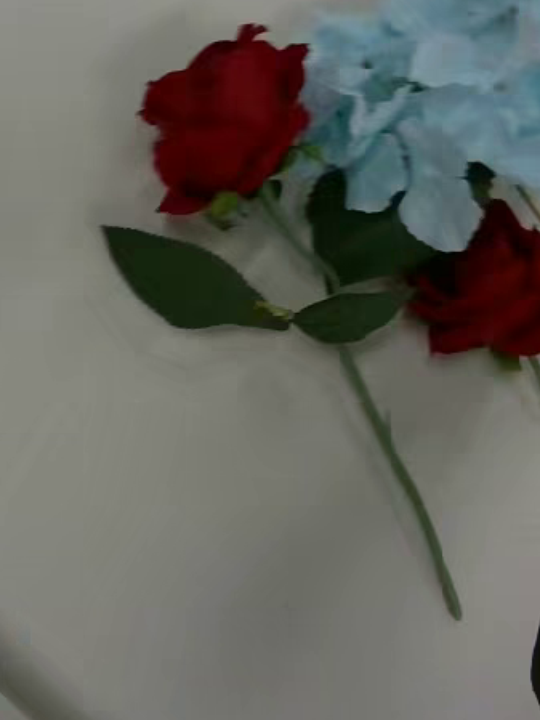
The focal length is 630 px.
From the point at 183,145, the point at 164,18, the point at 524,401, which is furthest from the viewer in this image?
the point at 524,401

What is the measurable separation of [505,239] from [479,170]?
0.041m

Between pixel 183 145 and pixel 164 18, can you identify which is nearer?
pixel 183 145

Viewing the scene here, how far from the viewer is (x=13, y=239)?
272 mm

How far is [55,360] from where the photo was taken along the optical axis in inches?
10.83

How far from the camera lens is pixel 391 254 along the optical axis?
0.986 ft

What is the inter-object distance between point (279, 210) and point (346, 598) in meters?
0.193

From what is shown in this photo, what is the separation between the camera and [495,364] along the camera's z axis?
1.201 feet

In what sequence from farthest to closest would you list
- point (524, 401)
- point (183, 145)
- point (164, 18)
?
point (524, 401), point (164, 18), point (183, 145)

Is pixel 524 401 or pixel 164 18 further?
pixel 524 401

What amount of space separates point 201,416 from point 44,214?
0.384 ft

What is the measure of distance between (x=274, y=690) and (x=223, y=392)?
139 millimetres

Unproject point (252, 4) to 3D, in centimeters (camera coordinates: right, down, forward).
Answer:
(-0.9, -19.4, 32.4)

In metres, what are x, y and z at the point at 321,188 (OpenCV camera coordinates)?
(0.026, -0.089, 0.319)

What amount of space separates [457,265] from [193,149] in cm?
14.2

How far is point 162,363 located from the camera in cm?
29.3

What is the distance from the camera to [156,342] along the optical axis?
0.292 metres

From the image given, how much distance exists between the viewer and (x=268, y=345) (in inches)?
12.34

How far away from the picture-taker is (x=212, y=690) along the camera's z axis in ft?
0.957

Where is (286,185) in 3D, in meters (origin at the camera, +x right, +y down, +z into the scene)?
(0.008, -0.092, 0.325)

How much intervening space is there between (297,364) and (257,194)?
0.087m

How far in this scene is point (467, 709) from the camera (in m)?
0.341
